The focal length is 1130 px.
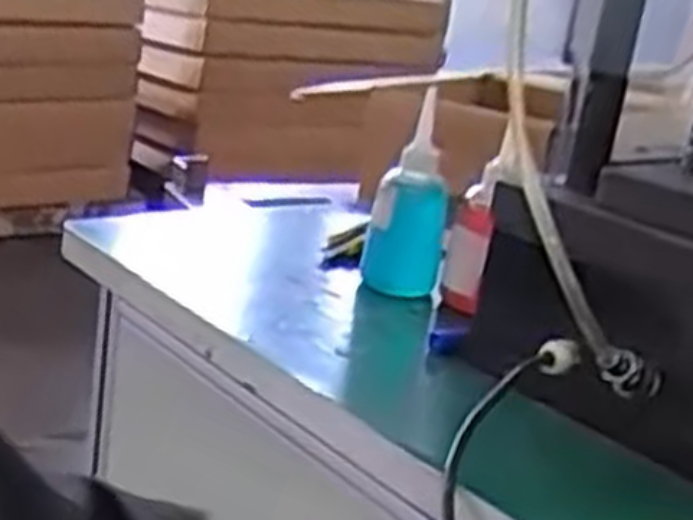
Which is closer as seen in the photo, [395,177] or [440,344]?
[440,344]

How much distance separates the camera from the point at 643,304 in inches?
28.19

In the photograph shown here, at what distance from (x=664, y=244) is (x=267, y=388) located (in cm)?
26.9

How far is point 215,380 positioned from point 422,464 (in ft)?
0.89

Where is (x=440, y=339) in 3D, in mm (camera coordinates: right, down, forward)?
(66, 59, 854)

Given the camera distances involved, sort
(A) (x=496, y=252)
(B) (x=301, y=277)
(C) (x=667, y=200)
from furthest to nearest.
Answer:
(B) (x=301, y=277)
(A) (x=496, y=252)
(C) (x=667, y=200)

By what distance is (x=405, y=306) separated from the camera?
91.7cm

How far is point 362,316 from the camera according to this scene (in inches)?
35.89

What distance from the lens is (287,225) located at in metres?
1.19

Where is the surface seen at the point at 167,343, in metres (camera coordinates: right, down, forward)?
(-0.150, 0.070, 0.931)

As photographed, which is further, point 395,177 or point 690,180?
point 395,177

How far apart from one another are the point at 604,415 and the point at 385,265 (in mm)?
329

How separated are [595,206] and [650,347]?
0.10 meters

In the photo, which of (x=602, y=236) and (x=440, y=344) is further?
(x=440, y=344)

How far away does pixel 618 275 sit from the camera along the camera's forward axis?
72.5cm

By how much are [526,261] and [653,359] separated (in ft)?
0.37

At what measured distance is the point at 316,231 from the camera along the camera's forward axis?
1.14 metres

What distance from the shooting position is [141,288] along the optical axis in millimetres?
907

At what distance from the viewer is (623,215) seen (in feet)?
2.38

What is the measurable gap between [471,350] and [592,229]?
0.14 meters

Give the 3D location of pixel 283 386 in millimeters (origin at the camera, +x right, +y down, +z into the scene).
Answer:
(-44, 86, 766)

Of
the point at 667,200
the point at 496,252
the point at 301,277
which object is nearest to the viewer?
the point at 667,200

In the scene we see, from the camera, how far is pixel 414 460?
67.3 centimetres
